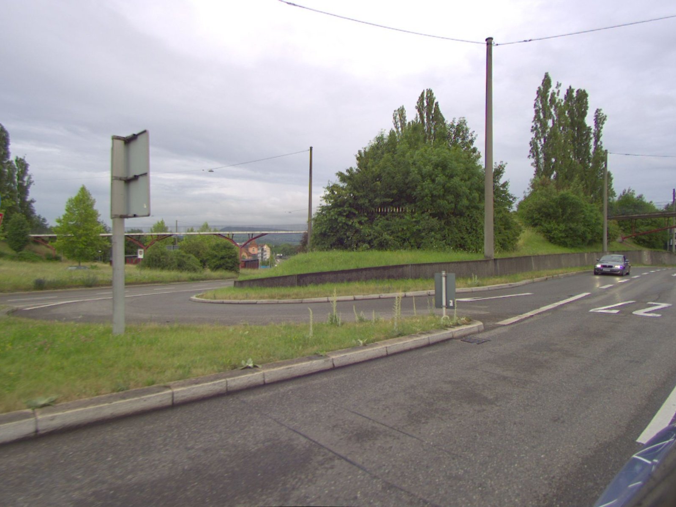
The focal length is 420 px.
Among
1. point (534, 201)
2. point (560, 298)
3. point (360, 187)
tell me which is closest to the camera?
point (560, 298)

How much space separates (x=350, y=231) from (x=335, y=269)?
28.8 ft

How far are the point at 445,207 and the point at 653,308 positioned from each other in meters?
14.5

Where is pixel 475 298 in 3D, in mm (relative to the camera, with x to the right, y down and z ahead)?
(4690, 1488, 14777)

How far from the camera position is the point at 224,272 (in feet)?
188

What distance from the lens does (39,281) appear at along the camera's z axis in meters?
26.4

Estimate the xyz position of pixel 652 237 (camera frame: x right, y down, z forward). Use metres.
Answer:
(46.37, -2.34, 65.56)

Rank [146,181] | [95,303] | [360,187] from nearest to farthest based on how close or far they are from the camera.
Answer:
[146,181] → [95,303] → [360,187]

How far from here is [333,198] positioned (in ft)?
91.6

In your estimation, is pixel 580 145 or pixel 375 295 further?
pixel 580 145

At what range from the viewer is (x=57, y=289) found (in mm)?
27523

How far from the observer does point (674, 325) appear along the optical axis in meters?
9.61

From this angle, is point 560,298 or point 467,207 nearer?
point 560,298

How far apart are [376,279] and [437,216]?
9.56 metres

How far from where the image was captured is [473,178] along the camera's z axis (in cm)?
2690

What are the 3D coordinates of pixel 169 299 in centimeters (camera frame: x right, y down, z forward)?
(-878, 232, 2133)

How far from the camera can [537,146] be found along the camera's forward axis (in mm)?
60686

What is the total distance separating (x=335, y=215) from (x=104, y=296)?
1467cm

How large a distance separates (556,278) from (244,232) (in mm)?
61591

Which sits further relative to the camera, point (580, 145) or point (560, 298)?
point (580, 145)

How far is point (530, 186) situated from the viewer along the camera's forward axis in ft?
157

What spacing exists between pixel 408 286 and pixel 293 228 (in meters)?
62.0

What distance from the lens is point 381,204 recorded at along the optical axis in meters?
27.8
